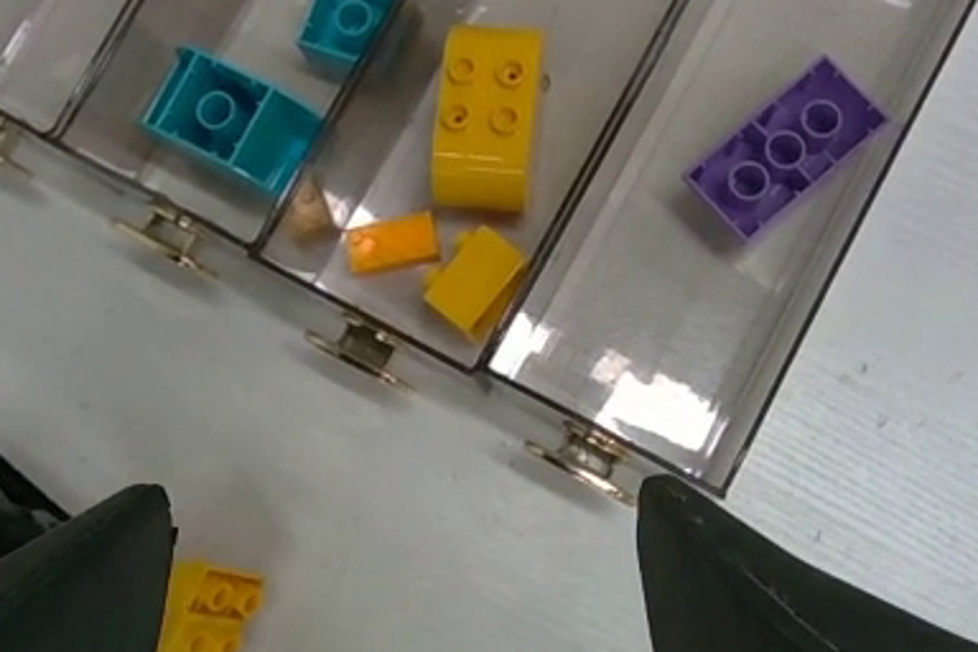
**If this photo were flipped top-to-bottom, on which side of centre would the loose yellow brick near x=199, y=645 be: right or left?
A. left
B. right**
A

**Going to the loose yellow brick near x=199, y=645 after the purple brick near x=788, y=146, would the gripper head right or left?
A. right
B. left**
B

